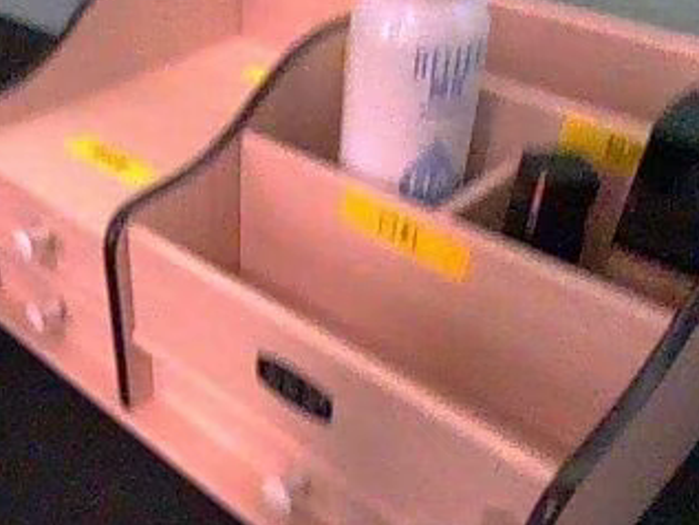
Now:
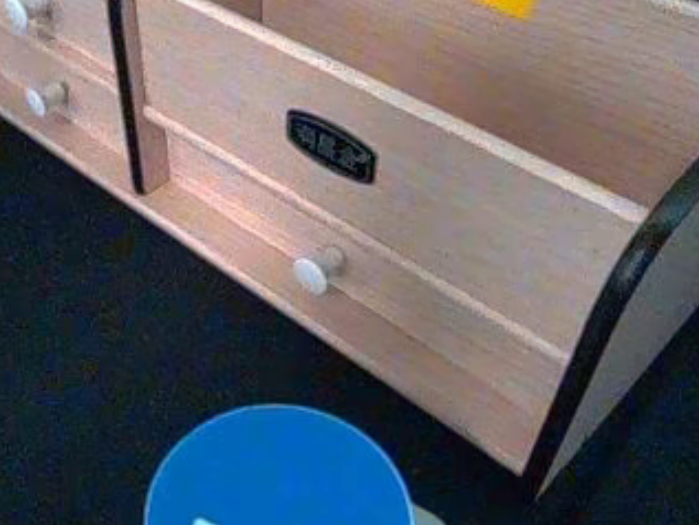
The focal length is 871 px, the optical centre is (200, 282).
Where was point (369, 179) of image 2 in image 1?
[326, 418]
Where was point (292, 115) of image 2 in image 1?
[261, 356]
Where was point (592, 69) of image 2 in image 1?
[517, 327]
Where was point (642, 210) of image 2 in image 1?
[551, 469]
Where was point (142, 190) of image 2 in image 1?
[128, 404]
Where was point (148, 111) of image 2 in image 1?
[136, 338]
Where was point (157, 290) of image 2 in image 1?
[137, 500]
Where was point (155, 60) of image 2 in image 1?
[143, 296]
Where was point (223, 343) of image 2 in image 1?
out of view
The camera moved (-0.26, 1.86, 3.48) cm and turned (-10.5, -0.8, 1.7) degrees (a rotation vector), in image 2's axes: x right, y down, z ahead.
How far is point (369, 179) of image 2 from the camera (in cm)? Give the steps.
Same point in image 1: (326, 418)
Lens distortion: small
Corrected for the turn = (326, 418) rotated by (10.5, 0.8, -1.7) degrees = (339, 253)
Parallax in y = 253 - 179 = 74 px
Pixels from centre = 253 - 282 = -29 px
Depth = (focal length * move down - pixels from centre * move ahead) / parallax = (871 * 1.86 - (-29) * 3.48) / 74 = (1620.06 - (-100.92)) / 74 = 1720.98 / 74 = 23.3 cm
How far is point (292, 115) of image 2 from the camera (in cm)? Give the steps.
Same point in image 1: (261, 356)
Lens distortion: small
Corrected for the turn = (261, 356) rotated by (10.5, 0.8, -1.7) degrees = (273, 194)
Parallax in y = 194 - 115 = 79 px
Pixels from centre = 194 - 282 = -88 px
Depth = (focal length * move down - pixels from centre * move ahead) / parallax = (871 * 1.86 - (-88) * 3.48) / 79 = (1620.06 - (-306.24)) / 79 = 1926.3 / 79 = 24.4 cm
